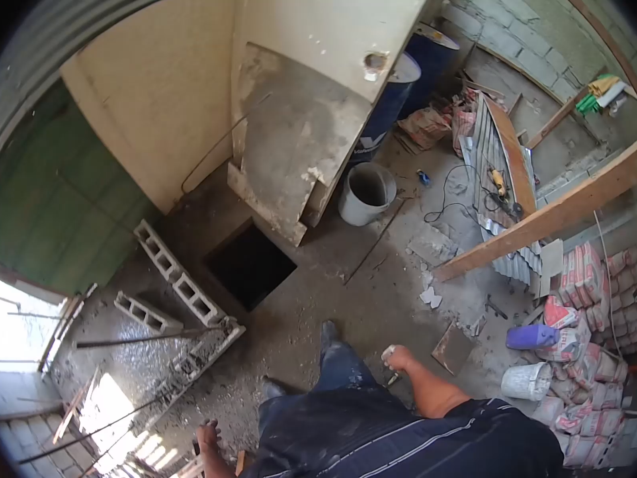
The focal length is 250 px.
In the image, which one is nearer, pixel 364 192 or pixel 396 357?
pixel 396 357

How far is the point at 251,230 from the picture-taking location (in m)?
1.490

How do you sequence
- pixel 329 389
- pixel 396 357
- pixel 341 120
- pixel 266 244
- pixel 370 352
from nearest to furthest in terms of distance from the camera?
pixel 329 389 < pixel 396 357 < pixel 341 120 < pixel 370 352 < pixel 266 244

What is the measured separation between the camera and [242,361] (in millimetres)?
1177

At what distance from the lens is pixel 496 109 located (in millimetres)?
1657

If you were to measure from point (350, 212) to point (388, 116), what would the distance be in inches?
22.93

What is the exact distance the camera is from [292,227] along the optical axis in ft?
4.410

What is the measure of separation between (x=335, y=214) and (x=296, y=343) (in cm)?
80.4

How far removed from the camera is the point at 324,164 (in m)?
0.959

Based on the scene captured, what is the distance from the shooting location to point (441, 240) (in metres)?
1.388

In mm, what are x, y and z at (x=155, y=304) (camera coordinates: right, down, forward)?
(-985, 382, 1200)

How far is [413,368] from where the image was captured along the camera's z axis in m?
0.512

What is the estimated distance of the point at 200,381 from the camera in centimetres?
105.4

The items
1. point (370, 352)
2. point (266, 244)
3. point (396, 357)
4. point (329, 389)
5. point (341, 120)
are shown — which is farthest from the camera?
point (266, 244)

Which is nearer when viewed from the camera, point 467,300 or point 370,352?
point 370,352

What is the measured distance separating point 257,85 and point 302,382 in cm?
149.3

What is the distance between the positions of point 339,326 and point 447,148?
200.7 centimetres

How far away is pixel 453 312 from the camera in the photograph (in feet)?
4.803

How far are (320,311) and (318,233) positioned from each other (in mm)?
465

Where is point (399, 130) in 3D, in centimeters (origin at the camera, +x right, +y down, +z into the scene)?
(72.6, -98.9, 199.5)

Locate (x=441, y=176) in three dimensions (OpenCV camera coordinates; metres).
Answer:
(0.951, -0.489, 1.690)

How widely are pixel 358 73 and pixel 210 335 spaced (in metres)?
1.206

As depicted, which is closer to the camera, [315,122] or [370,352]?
[315,122]
